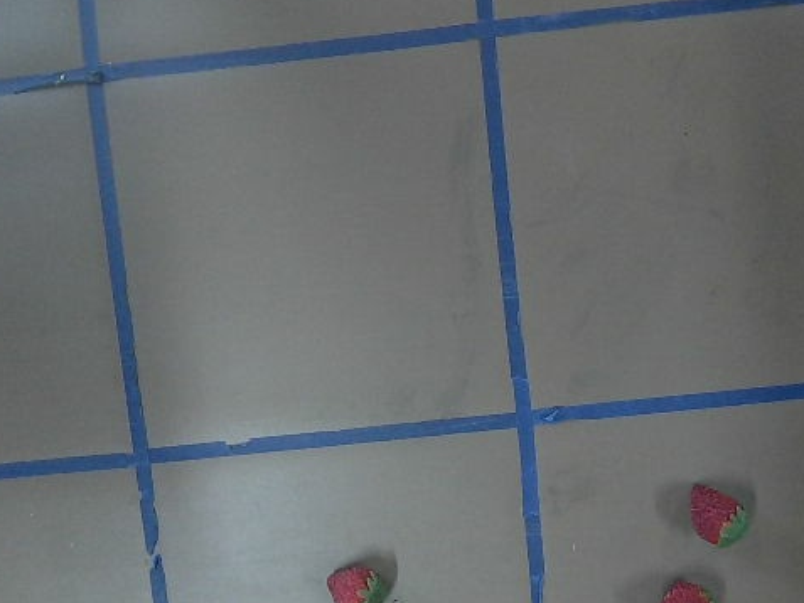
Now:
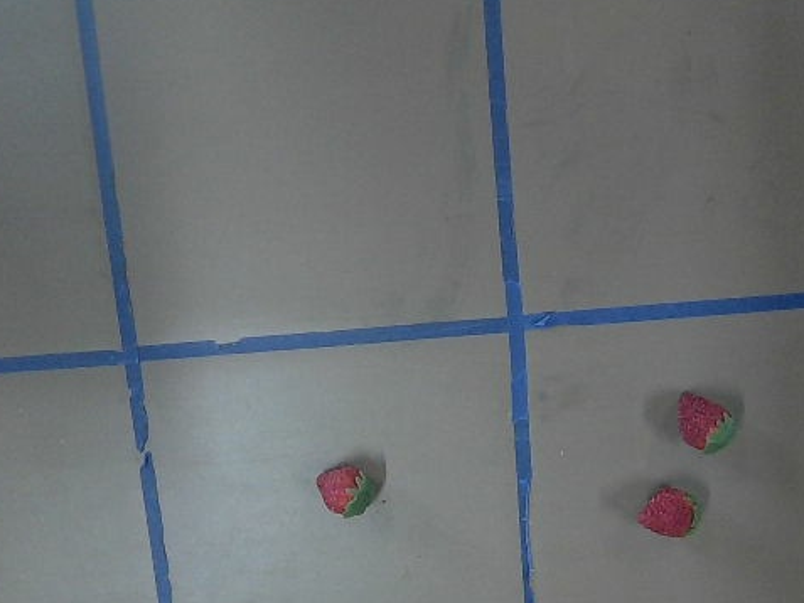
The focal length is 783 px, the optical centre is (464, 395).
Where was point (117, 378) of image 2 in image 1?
[127, 480]
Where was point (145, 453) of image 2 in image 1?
[155, 556]
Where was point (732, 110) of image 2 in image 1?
[731, 207]
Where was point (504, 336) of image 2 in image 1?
[514, 431]
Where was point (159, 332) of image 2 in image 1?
[170, 435]
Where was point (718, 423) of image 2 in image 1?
[731, 517]
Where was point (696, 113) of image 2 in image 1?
[697, 211]
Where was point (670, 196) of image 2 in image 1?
[673, 291]
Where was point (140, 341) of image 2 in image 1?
[151, 443]
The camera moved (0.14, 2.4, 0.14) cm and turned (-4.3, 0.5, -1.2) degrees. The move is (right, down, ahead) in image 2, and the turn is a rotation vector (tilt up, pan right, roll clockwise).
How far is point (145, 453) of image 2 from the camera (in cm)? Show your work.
In image 1: (155, 556)
Lens distortion: small
Without the rotation = (155, 556) rotated by (4.3, -0.5, 1.2) degrees = (148, 490)
Parallax in y = 490 − 453 = 37 px
Pixels from centre = 490 − 395 = 95 px
Depth = (focal length × move down − pixels from centre × move ahead) / parallax = (783 × 2.4 − 95 × 0.14) / 37 = (1879.2 − 13.3) / 37 = 1865.9 / 37 = 50.4 cm
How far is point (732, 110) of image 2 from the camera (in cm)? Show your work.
In image 1: (731, 207)
Lens distortion: small
Without the rotation = (731, 207) rotated by (4.3, -0.5, 1.2) degrees = (733, 150)
Parallax in y = 150 − 110 = 40 px
Pixels from centre = 150 − 395 = -245 px
Depth = (focal length × move down − pixels from centre × move ahead) / parallax = (783 × 2.4 − (-245) × 0.14) / 40 = (1879.2 − (-34.3)) / 40 = 1913.5 / 40 = 47.8 cm
